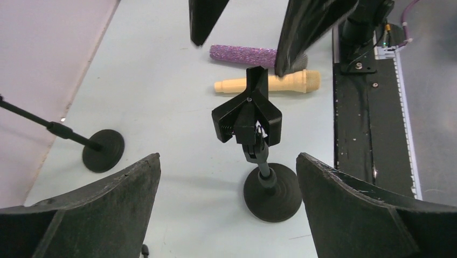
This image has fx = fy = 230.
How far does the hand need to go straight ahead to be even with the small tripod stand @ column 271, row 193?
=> 0.103m forward.
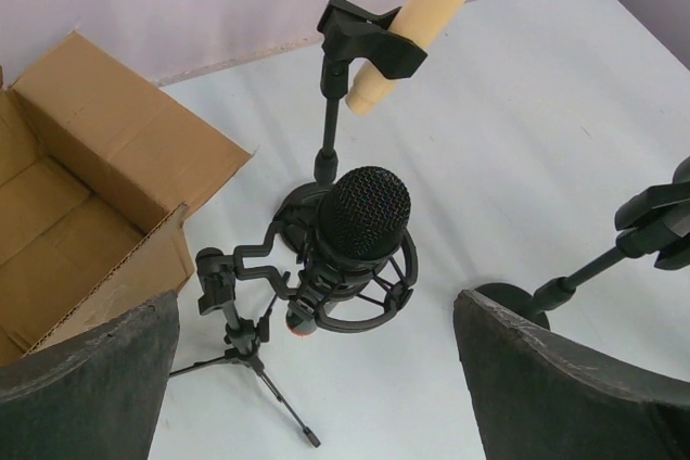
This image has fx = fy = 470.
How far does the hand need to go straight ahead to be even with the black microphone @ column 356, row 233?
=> 0.076m forward.
